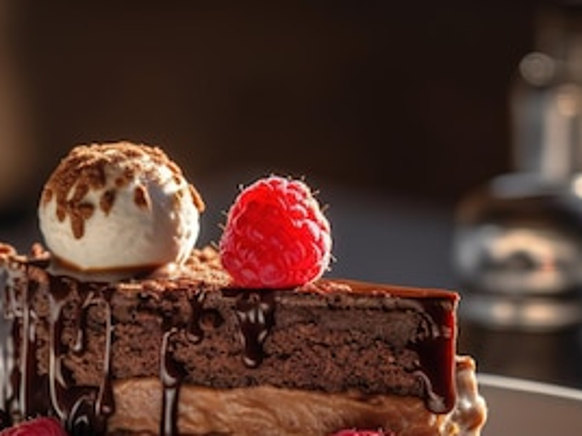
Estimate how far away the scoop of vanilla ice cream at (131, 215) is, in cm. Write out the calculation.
Endpoints: (37, 207), (205, 207)
Real size ~ 3.5 cm
Size in the image = 205 - 37 = 168 px
Focal length ~ 3180 px
Depth = focal length * real size / size in the image = 3180 * 3.5 / 168 = 66.2 cm
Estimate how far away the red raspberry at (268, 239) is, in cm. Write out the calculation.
Endpoints: (276, 175), (276, 289)
Real size ~ 2.3 cm
Size in the image = 289 - 175 = 114 px
Depth = focal length * real size / size in the image = 3180 * 2.3 / 114 = 64.2 cm
